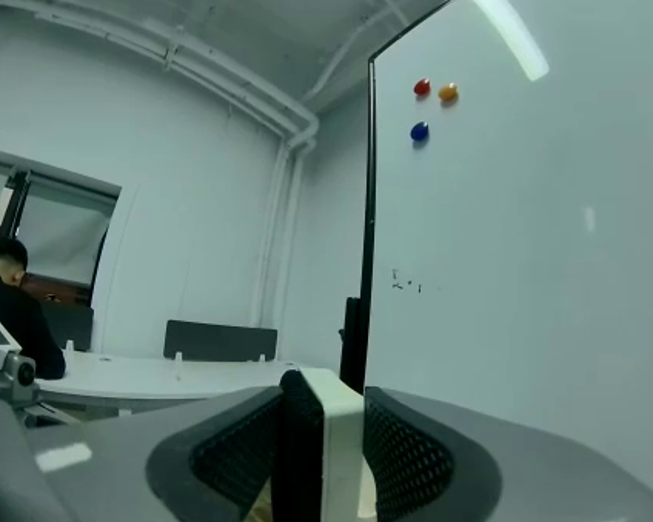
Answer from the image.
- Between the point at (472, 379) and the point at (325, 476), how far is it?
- roughly 179 mm
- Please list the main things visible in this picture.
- Whiteboard, coloured magnets, desk, dark divider panels, seated person, pipes, window, gripper, white object
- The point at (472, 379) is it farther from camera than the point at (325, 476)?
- yes
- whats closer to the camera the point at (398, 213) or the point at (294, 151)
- the point at (398, 213)
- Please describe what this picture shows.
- The picture shows a gripper holding a white object in front of a whiteboard in an office-like room, with a person seated at a white desk in the background.
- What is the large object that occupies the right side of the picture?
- A whiteboard
